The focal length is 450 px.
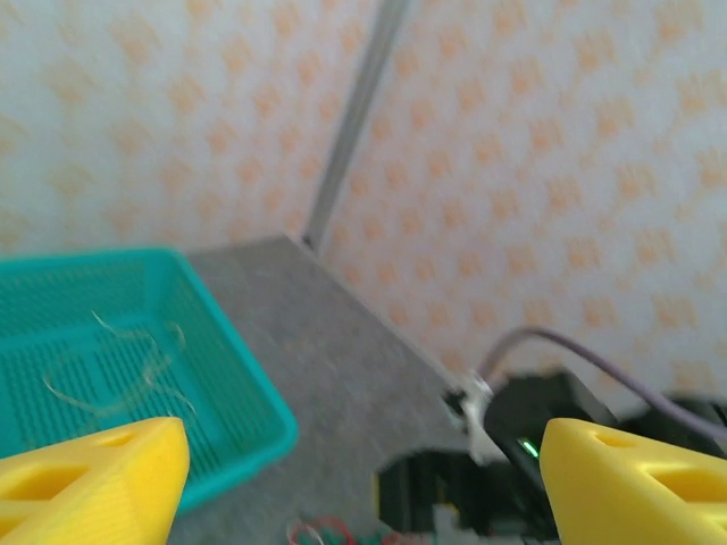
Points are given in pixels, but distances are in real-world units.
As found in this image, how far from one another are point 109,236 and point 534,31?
696 millimetres

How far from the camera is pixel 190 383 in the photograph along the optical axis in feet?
1.873

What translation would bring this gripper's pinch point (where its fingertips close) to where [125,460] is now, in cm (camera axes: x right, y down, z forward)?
(-3.9, -0.4, -2.1)

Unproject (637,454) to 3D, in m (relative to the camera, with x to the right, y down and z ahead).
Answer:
(0.047, 0.030, 0.074)

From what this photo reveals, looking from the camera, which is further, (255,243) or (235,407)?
(255,243)

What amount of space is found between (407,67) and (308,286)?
0.432 meters

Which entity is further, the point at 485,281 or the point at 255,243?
the point at 255,243

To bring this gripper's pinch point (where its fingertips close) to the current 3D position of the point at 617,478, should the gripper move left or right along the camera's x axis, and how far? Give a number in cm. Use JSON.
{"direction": "right", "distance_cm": 3.9}

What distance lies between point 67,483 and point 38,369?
0.559 meters

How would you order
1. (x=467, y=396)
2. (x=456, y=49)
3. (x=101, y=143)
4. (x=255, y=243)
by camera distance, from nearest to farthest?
1. (x=467, y=396)
2. (x=101, y=143)
3. (x=456, y=49)
4. (x=255, y=243)

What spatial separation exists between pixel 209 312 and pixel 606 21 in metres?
0.641

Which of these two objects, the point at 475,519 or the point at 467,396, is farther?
the point at 467,396

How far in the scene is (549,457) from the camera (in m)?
0.092

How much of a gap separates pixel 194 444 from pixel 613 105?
2.267ft

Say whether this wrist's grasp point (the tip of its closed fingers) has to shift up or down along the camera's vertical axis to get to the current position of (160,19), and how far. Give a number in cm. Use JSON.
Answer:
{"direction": "up", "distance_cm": 34.3}

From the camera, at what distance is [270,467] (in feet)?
1.733

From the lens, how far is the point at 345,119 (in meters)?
0.867

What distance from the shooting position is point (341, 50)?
0.763 m

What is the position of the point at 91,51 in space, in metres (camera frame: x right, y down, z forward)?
(-0.305, -0.254, 0.506)

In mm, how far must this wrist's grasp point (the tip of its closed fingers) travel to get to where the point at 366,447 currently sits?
542

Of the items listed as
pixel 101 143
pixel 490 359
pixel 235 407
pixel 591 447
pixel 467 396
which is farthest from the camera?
pixel 490 359

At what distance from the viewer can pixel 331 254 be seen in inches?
39.84

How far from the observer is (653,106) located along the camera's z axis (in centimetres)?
57.4

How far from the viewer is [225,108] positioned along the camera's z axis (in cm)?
67.4

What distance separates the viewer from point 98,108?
54.7 centimetres

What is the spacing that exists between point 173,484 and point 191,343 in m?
0.522

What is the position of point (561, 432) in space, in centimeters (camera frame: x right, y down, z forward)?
(3.9, 3.1, 8.6)
